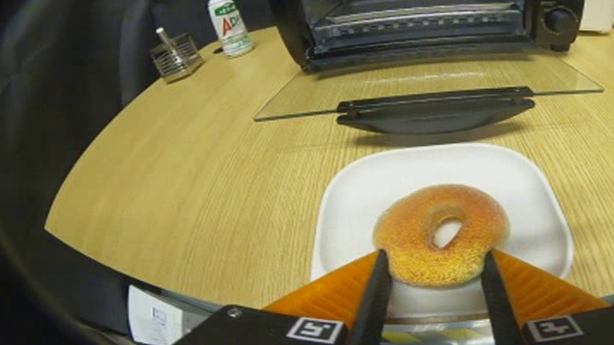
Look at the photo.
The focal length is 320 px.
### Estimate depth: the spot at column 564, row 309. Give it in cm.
6.5

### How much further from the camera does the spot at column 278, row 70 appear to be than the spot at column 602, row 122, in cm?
28.4

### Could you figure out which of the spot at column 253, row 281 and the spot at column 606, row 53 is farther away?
spot at column 606, row 53

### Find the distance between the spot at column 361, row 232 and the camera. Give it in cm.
19.0

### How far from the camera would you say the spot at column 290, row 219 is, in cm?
23.2

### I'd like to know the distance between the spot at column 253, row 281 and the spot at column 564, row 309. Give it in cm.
17.9

